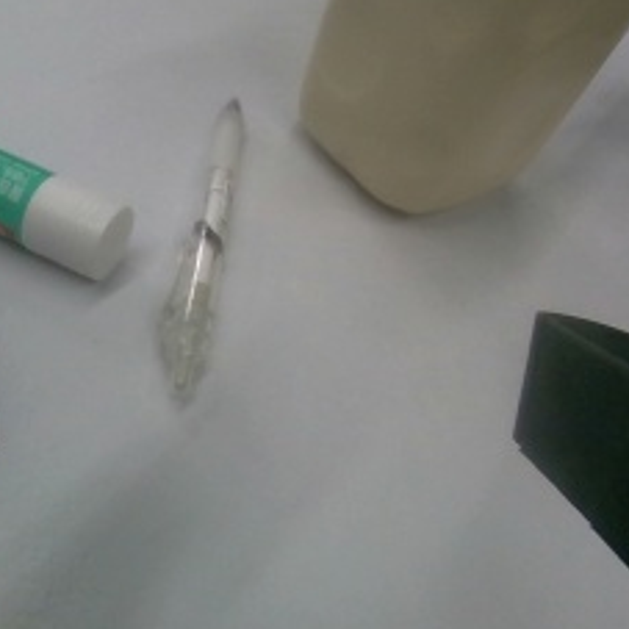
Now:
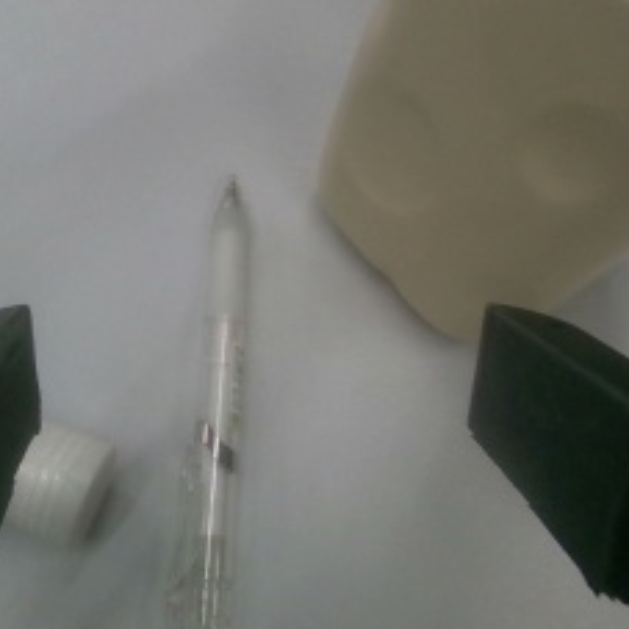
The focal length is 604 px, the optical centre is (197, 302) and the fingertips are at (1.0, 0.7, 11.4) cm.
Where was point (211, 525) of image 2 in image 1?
[200, 277]
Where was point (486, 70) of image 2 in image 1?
out of view
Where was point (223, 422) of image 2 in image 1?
[215, 220]
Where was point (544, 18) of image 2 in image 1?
out of view
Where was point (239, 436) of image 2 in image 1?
[226, 236]
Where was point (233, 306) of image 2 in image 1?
[228, 161]
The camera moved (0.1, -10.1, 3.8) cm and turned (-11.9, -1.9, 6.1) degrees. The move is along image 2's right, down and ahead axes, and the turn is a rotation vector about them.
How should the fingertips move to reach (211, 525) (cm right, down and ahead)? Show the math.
In image 1: (200, 277)
Lens distortion: small
Without the rotation = (200, 277) rotated by (11.9, 1.9, -6.1) degrees = (211, 147)
Parallax in y = 147 - 525 = -378 px
Pixels from centre = 147 - 302 = -155 px
Depth = (focal length * move down - pixels from centre * move ahead) / parallax = (604 * (-10.1) - (-155) * 3.8) / (-378) = (-6100.4 - (-589)) / (-378) = -5511.4 / (-378) = 14.6 cm
Right of the camera = (x - centre x) * depth / focal length = (211 - 197) * 14.6 / 604 = 0.3 cm
Down from the camera = (y - centre y) * depth / focal length = (525 - 302) * 14.6 / 604 = 5.4 cm
Offset = (right, down, depth) - fingertips = (0.3, 5.4, 14.6) - (1.0, 0.7, 11.4) = (-0.7, 4.7, 3.2) cm
Between the fingers? no
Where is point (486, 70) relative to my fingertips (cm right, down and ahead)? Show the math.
In image 1: out of view, so can't triangulate
Depth ~ 11.8 cm
Right of the camera = (x - centre x) * depth / focal length = (486 - 197) * 11.8 / 604 = 5.6 cm
Down from the camera = (y - centre y) * depth / focal length = (70 - 302) * 11.8 / 604 = -4.5 cm
Offset = (right, down, depth) - fingertips = (5.6, -4.5, 11.8) - (1.0, 0.7, 11.4) = (4.6, -5.2, 0.4) cm
Between the fingers? no
